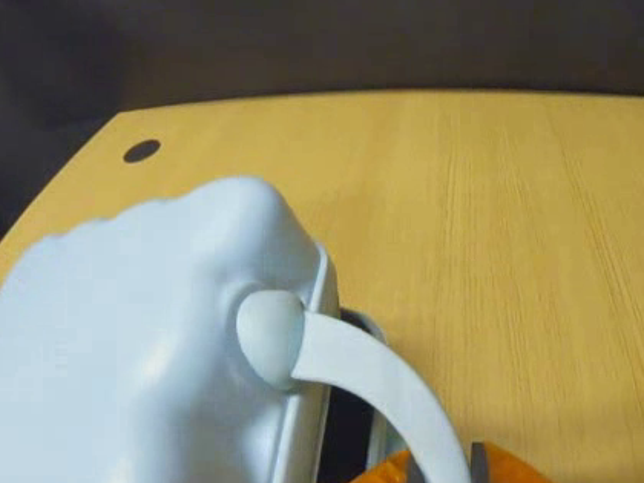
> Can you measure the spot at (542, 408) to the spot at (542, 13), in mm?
Around 501 millimetres
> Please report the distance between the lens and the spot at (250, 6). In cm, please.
Around 54.2 centimetres
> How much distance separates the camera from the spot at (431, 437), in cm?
Around 11.7 centimetres
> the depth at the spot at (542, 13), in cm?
Around 48.5 centimetres
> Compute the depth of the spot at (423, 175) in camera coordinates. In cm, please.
Around 46.4 centimetres
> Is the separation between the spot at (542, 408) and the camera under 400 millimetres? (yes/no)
Yes
